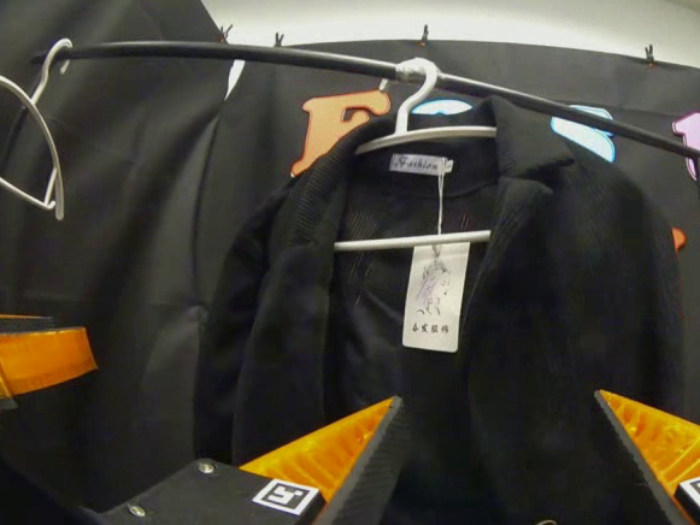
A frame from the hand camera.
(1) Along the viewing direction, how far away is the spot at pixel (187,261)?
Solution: 44.7 inches
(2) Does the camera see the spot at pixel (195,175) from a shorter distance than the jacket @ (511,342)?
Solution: no
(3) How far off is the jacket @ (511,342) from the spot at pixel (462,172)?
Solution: 6.1 inches
